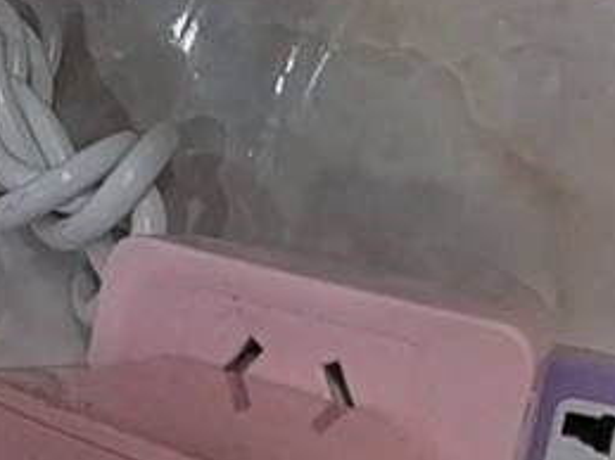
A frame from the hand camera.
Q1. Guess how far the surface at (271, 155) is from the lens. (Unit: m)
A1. 0.203 metres from the camera.

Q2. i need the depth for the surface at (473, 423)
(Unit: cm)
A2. That's 9.6 centimetres.

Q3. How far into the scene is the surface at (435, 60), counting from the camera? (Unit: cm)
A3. I'd estimate 19.2 centimetres.

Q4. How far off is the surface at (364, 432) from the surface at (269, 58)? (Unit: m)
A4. Looks like 0.130 metres.

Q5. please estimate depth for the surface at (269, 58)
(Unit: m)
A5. The depth is 0.205 metres.

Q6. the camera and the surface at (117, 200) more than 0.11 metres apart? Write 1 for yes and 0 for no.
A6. 1

